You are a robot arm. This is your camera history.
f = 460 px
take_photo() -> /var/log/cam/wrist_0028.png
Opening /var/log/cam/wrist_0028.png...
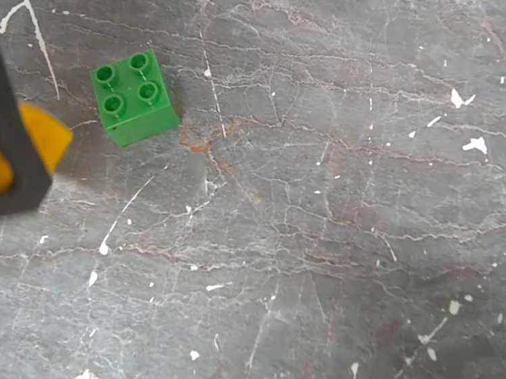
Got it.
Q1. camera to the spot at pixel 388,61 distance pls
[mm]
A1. Depth: 225 millimetres.

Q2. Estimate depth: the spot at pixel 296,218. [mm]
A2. 208 millimetres or so.

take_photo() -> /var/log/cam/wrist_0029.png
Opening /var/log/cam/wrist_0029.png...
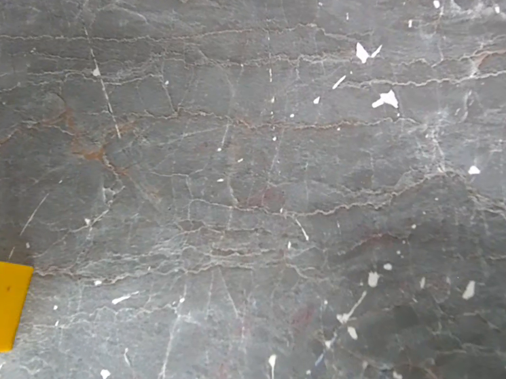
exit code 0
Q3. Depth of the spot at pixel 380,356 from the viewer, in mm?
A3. 172 millimetres.

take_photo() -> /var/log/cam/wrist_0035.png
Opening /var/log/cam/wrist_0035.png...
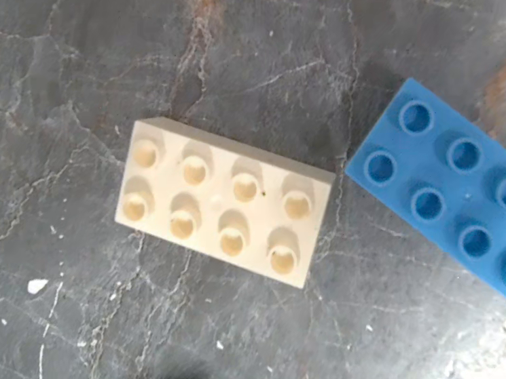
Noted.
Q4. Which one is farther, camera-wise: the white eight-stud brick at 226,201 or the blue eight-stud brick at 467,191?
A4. It's the white eight-stud brick.

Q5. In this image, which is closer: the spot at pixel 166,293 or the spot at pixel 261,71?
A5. Going with the spot at pixel 261,71.

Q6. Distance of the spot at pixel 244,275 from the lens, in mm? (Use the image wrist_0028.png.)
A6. Depth: 204 millimetres.

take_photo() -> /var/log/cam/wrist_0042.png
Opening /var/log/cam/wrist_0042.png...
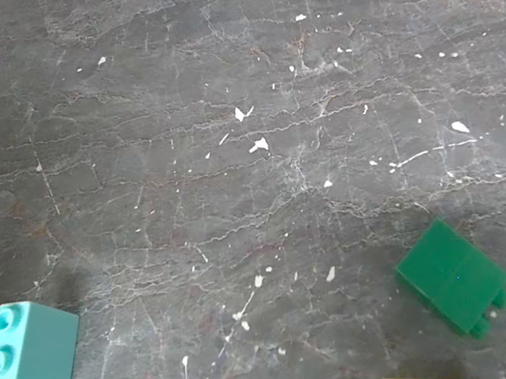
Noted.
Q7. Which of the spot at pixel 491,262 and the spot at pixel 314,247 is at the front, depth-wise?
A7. The nearer one is the spot at pixel 491,262.

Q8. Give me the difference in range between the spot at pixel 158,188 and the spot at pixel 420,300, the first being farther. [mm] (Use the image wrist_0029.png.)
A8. Roughly 33 millimetres farther from the camera.

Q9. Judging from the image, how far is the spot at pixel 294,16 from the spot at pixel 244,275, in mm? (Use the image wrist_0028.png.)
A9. They're about 129 millimetres apart.

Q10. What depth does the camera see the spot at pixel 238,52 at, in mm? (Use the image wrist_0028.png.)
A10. It's 237 millimetres away.

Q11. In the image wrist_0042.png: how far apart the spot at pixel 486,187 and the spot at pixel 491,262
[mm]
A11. They're about 43 millimetres apart.

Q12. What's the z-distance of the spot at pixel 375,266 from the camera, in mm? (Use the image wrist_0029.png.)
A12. Roughly 180 millimetres.

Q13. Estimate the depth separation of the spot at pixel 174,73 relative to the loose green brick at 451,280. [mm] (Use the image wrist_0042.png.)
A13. 103 millimetres farther.

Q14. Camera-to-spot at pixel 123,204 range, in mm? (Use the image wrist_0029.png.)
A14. The camera is 207 millimetres from the spot at pixel 123,204.

